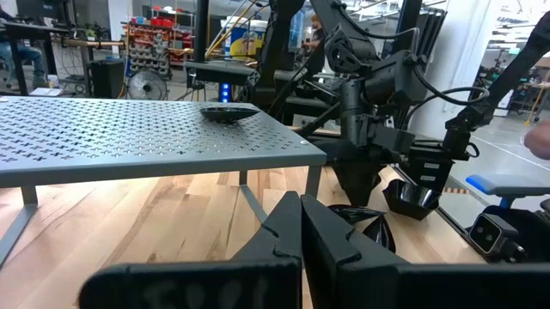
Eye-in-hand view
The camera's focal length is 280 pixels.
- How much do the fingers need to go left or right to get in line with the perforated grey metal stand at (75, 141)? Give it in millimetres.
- left by 182 mm
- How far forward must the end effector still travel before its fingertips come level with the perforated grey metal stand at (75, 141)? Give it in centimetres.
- about 12.7 cm
